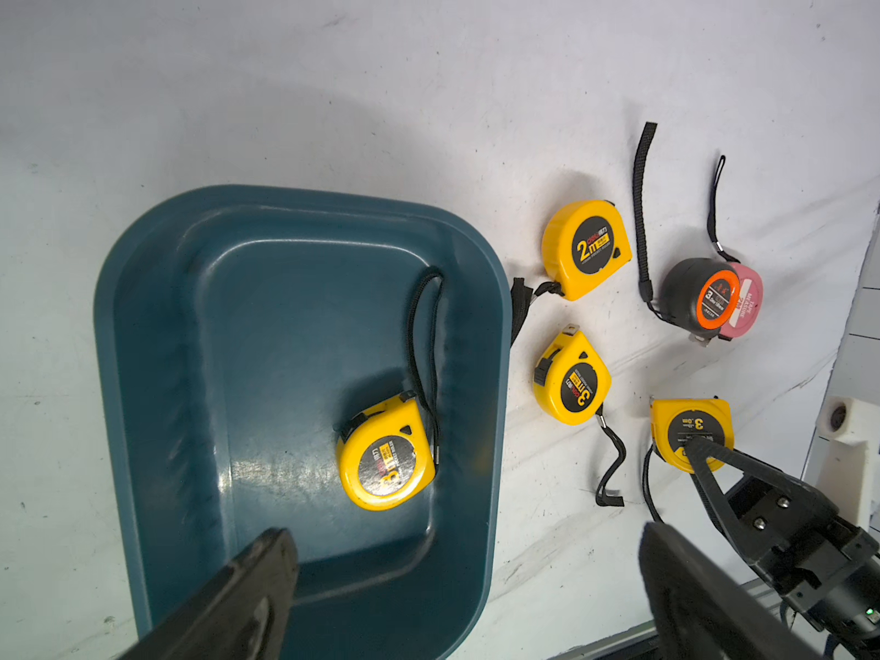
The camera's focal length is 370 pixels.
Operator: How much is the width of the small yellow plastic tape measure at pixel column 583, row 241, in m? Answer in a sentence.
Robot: Side to side, the width of the small yellow plastic tape measure at pixel column 583, row 241 is about 0.060 m.
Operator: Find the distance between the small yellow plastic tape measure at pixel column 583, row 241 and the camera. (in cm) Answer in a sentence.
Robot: Relative to the camera, the small yellow plastic tape measure at pixel column 583, row 241 sits at a depth of 24.1 cm.
